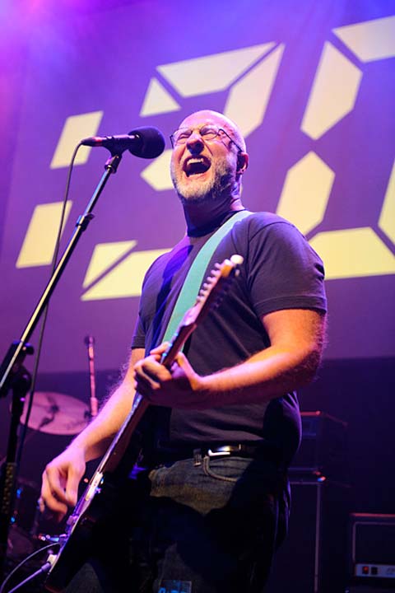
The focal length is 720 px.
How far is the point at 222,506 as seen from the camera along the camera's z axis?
5.84 feet

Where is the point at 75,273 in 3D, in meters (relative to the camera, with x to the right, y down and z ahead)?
(-0.85, -0.16, 5.02)

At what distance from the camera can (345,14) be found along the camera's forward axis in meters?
4.61

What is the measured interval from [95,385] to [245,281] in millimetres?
3296

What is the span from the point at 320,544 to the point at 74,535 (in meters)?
2.28

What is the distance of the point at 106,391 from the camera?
5.15 metres

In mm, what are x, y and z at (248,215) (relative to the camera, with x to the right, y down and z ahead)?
(162, -255, 2277)

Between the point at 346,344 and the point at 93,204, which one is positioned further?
the point at 346,344

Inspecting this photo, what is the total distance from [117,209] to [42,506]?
3229 mm

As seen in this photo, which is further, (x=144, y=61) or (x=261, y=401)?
(x=144, y=61)

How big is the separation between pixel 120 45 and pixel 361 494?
3656mm

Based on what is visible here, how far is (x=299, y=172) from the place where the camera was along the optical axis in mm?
4434

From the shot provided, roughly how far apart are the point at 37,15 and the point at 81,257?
2275 millimetres

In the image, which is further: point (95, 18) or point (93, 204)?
point (95, 18)

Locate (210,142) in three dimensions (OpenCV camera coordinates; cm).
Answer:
(5, -55, 259)

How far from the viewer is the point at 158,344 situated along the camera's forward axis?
217 cm

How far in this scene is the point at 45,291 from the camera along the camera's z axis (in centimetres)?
223

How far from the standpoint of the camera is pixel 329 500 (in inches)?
161

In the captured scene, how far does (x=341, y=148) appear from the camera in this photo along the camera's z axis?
14.2ft

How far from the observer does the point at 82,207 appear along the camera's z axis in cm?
518

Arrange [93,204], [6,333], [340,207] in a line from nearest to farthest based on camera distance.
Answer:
[93,204] → [340,207] → [6,333]

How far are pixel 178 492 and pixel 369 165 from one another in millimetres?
2874

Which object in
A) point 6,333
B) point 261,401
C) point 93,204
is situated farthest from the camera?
point 6,333
